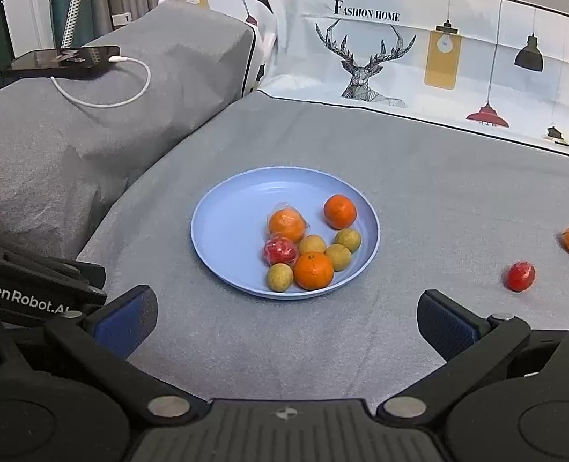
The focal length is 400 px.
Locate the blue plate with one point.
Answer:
[228, 213]

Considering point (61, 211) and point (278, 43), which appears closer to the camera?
point (61, 211)

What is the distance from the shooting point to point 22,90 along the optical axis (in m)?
0.372

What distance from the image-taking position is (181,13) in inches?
22.11

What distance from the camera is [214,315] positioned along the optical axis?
0.363m

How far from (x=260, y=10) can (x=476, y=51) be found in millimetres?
410

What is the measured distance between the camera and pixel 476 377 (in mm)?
66

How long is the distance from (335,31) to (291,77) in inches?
5.04

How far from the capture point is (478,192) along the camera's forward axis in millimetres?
492

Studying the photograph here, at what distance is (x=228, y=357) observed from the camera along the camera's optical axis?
0.333 m

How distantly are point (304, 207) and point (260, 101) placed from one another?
0.303 metres

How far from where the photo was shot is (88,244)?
0.366 metres

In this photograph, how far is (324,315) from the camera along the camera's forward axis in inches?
14.23

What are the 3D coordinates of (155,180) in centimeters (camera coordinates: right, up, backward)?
(-15.8, 6.0, -47.0)

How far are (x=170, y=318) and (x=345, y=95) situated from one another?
1.725ft

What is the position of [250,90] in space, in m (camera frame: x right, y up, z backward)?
(-0.063, 0.256, -0.700)

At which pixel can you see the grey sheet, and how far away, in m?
(427, 213), 0.466 m

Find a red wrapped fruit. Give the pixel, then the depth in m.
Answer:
(519, 276), 0.362 m

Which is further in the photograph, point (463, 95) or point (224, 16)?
point (463, 95)
